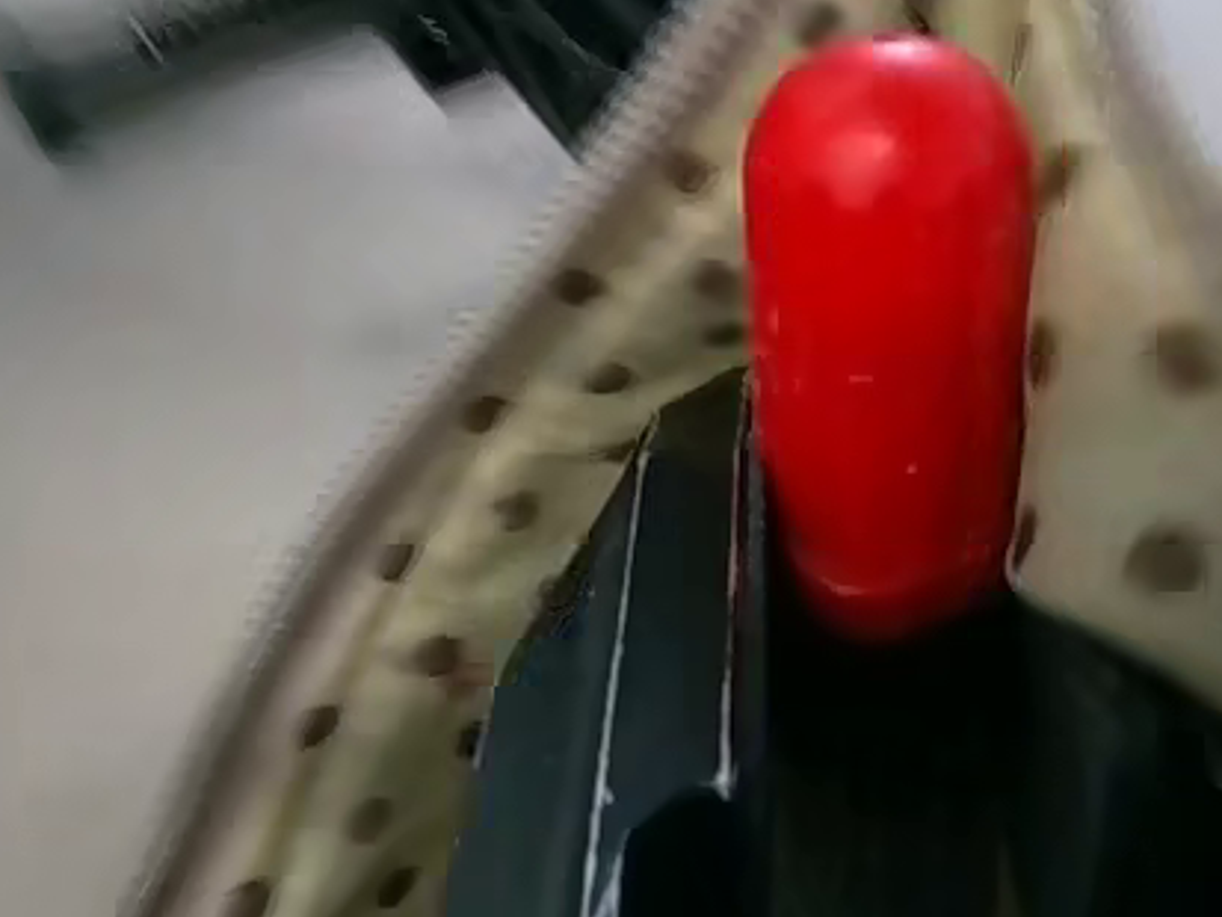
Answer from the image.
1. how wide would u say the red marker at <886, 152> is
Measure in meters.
0.015 m
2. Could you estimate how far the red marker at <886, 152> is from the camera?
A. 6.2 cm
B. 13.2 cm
A
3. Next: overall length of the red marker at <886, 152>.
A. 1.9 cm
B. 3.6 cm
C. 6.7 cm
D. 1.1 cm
B
